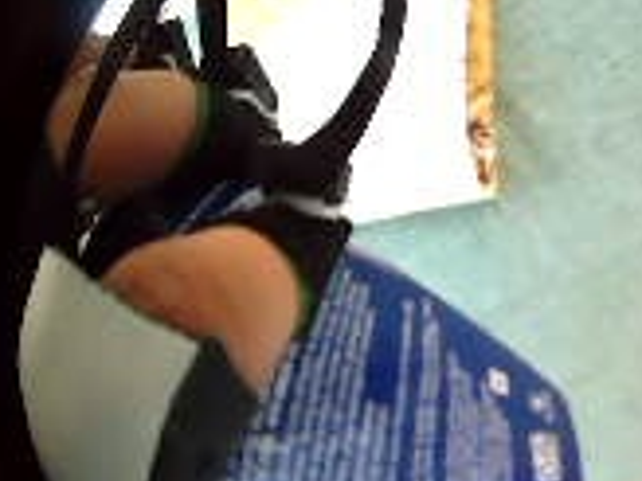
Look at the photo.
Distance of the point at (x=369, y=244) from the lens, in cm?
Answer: 20.3 cm
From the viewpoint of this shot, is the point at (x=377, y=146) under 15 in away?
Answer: yes
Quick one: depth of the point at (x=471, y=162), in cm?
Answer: 13.8 cm
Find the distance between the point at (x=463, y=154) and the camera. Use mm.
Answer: 140 mm
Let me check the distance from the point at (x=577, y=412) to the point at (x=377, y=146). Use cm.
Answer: 19.2 cm
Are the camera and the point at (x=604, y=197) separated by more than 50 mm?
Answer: yes
